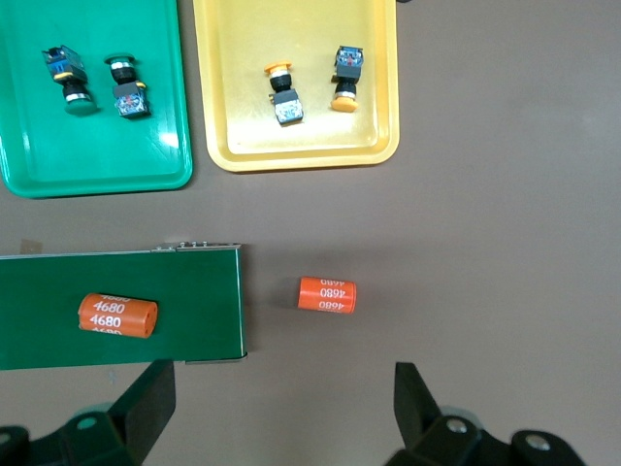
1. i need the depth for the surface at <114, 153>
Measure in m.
0.528 m
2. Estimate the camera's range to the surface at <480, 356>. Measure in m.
0.601 m
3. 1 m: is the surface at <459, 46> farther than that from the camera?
no
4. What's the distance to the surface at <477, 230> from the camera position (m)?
0.573 m
